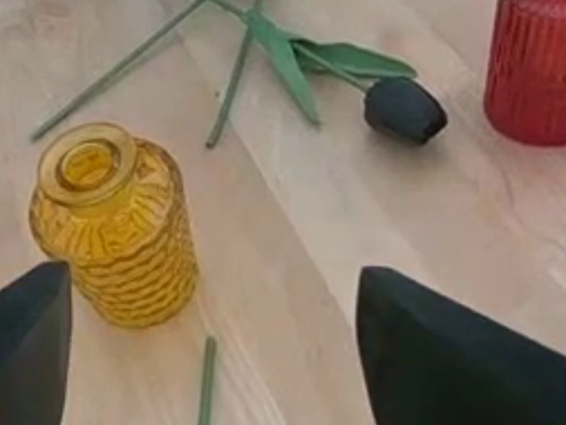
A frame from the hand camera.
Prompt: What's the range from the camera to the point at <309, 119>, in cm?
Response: 43.5 cm

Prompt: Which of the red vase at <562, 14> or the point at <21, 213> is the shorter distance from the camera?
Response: the red vase at <562, 14>

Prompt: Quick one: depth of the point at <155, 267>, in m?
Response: 0.326 m

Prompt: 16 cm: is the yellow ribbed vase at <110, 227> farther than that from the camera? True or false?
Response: true

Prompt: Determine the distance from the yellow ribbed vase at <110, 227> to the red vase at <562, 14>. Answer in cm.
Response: 22.1 cm

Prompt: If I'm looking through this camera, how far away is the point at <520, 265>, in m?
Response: 0.370 m

